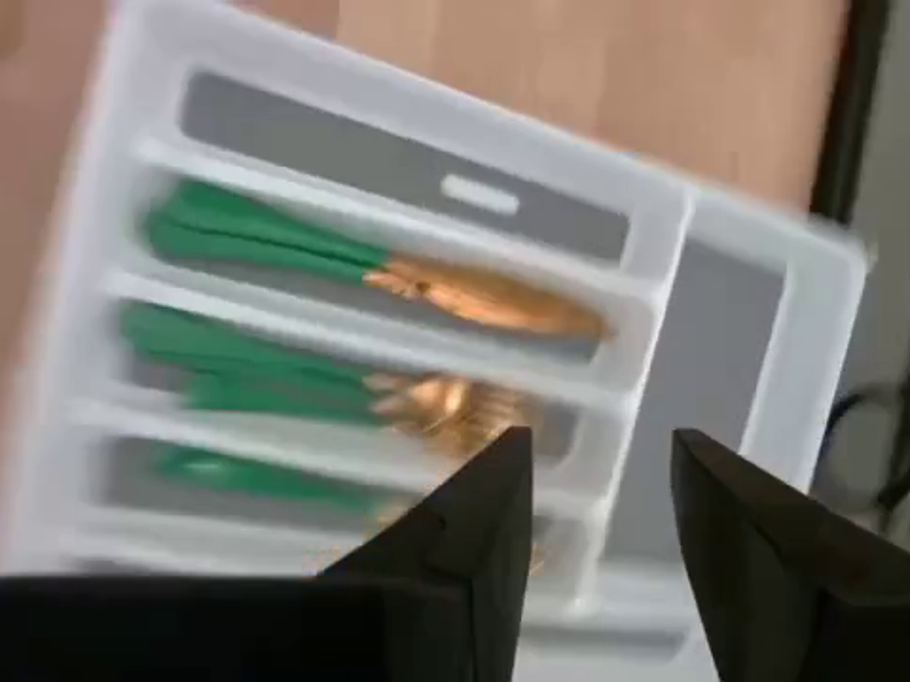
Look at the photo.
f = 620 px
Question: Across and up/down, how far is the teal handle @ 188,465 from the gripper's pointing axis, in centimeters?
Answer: left 18.2 / down 10.1

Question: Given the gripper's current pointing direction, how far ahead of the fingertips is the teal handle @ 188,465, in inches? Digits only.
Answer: 6.2

